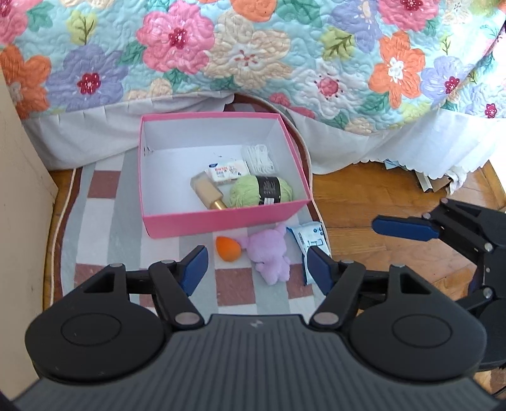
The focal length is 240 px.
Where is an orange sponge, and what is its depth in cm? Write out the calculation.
Location: (226, 248)
Edge pixels: (216, 249), (241, 249)
Size in the image = 241 − 216 = 25 px
Physical size ≈ 4.5 cm
Depth = focal length × physical size / size in the image = 240 × 4.5 / 25 = 43.2 cm
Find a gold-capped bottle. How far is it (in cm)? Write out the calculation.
Location: (207, 191)
Edge pixels: (200, 200), (216, 187)
Size in the image = √((216 − 200)² + (200 − 187)²) = 21 px
Physical size ≈ 4.0 cm
Depth = focal length × physical size / size in the image = 240 × 4.0 / 21 = 45.7 cm
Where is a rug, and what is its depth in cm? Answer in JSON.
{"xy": [104, 221], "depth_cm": 38.8}
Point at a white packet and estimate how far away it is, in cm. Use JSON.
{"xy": [227, 170], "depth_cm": 49.1}
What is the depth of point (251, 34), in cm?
31.5
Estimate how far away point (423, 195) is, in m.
0.740
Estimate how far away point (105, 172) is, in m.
0.437
